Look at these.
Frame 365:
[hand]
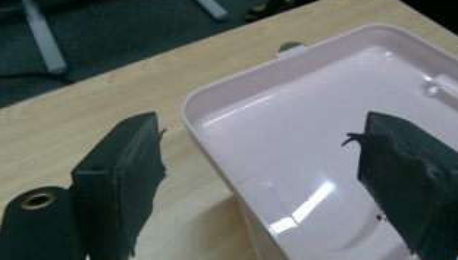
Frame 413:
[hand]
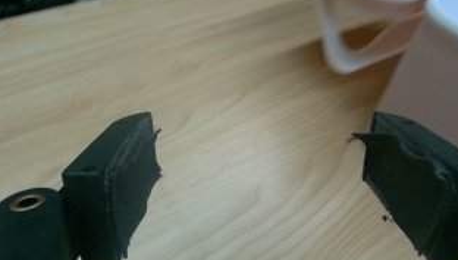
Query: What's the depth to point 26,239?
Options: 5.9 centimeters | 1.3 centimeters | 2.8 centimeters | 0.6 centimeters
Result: 5.9 centimeters
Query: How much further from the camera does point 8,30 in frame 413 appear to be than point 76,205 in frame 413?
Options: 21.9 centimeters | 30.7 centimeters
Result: 30.7 centimeters
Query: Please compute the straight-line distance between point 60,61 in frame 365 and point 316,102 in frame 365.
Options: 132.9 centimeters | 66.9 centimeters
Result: 132.9 centimeters
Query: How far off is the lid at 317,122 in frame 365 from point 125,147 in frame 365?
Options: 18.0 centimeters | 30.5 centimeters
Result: 18.0 centimeters
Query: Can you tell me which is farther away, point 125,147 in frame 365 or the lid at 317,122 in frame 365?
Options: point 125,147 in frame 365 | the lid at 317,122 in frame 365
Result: the lid at 317,122 in frame 365
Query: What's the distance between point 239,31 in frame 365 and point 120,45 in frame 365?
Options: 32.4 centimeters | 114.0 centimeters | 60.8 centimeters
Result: 114.0 centimeters
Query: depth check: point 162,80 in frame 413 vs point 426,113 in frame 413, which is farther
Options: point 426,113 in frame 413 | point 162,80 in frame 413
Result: point 162,80 in frame 413
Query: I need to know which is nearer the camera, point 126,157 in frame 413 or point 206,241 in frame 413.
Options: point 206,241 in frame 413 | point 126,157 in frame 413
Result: point 126,157 in frame 413
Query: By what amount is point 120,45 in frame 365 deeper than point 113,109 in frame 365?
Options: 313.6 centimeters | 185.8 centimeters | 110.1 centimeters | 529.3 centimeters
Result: 110.1 centimeters
